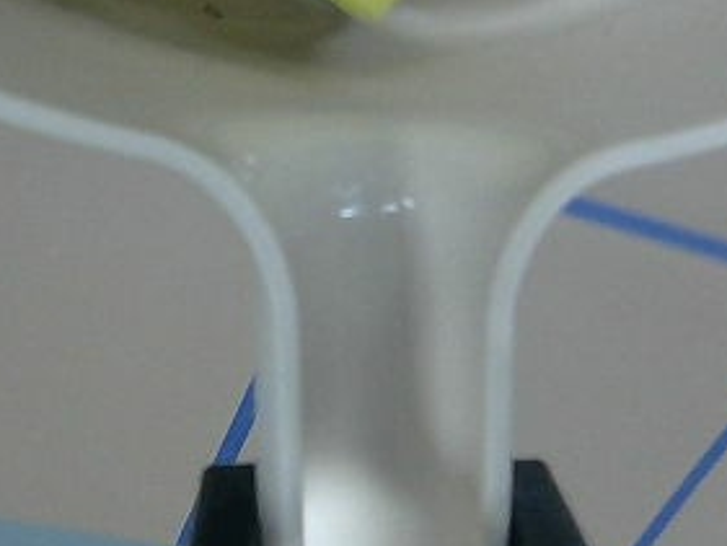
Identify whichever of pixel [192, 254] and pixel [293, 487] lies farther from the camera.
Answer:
pixel [192, 254]
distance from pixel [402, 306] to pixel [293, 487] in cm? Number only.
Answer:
2.5
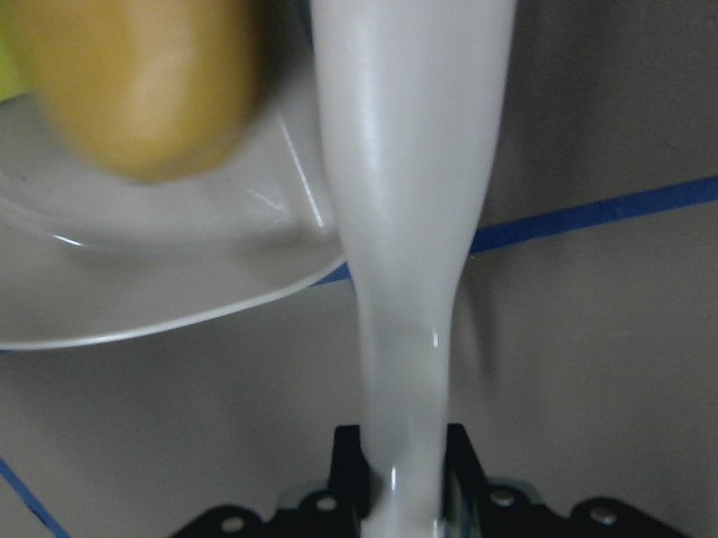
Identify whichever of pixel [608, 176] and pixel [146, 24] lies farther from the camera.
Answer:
pixel [608, 176]
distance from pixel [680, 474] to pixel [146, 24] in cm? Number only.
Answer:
30.4
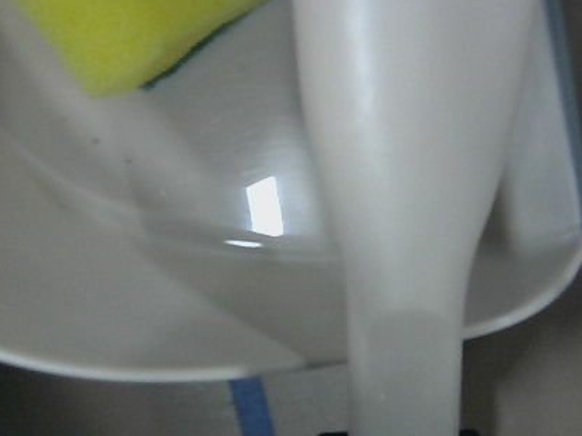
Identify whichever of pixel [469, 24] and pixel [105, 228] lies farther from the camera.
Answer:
pixel [105, 228]
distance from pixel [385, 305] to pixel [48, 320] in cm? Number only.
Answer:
7.3
